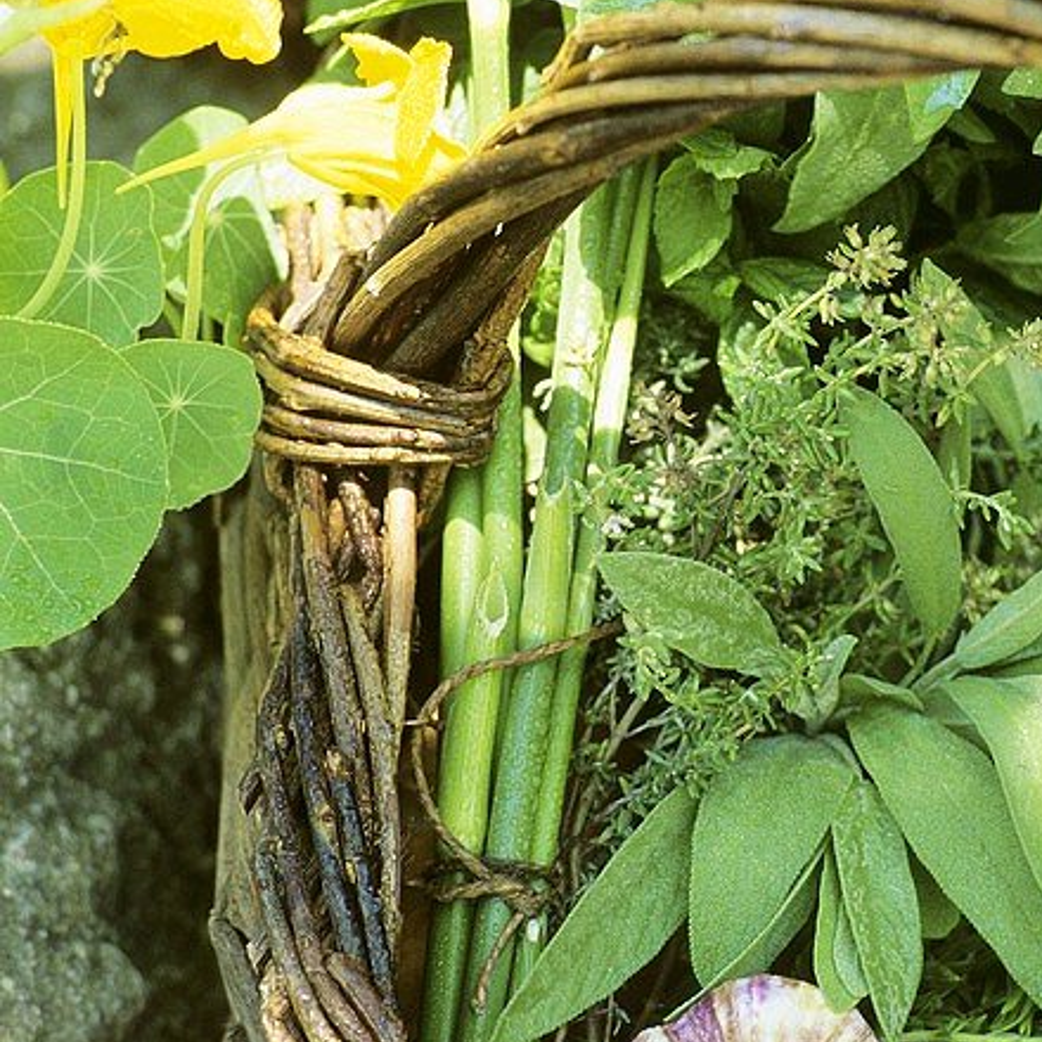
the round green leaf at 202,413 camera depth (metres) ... 0.477
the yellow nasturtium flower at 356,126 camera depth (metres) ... 0.485
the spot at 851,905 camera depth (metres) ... 0.477
